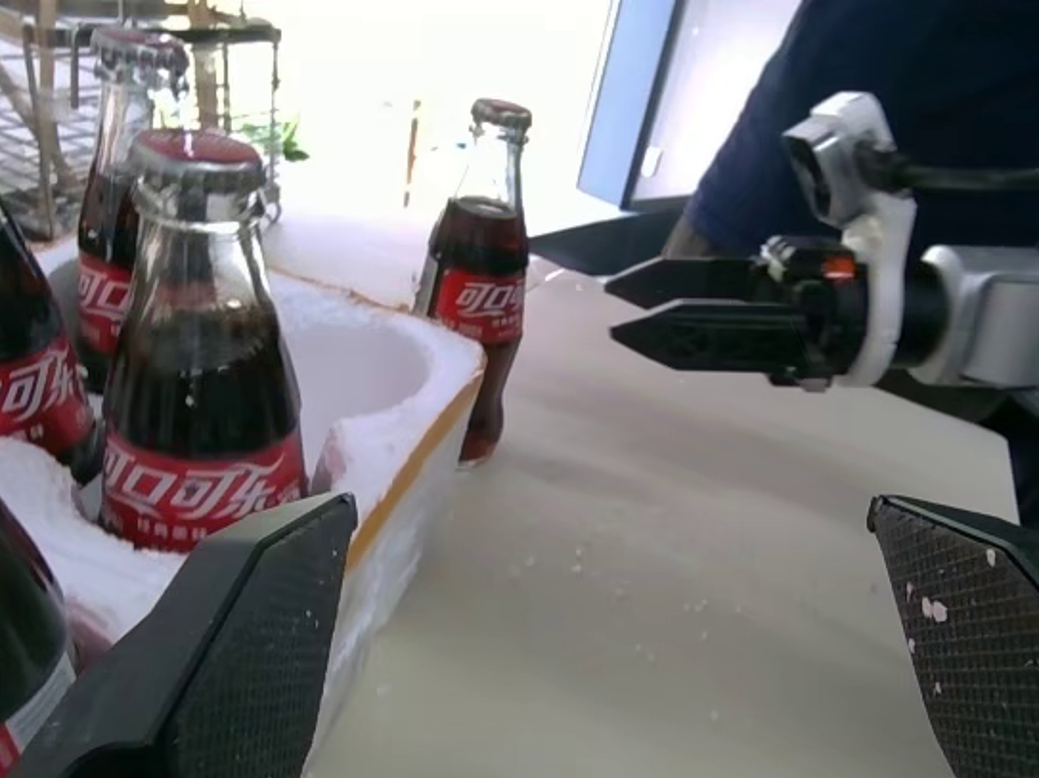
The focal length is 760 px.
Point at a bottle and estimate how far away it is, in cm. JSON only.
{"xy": [203, 383], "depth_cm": 18.8}
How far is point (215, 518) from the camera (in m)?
0.20
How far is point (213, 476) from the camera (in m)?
0.20
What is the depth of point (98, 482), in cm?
21.3
